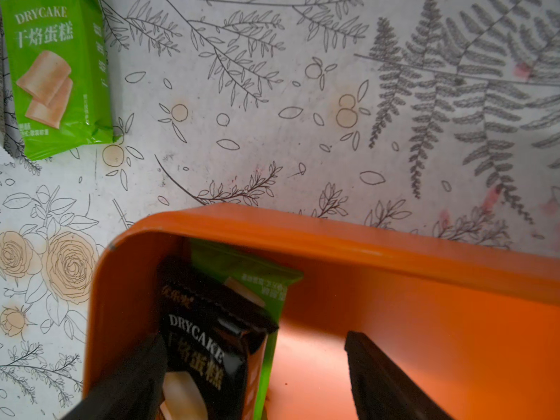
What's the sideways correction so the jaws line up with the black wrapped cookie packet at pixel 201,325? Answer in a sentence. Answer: Lining my fingers up with the black wrapped cookie packet at pixel 201,325 takes a sideways move of 1.8 centimetres left.
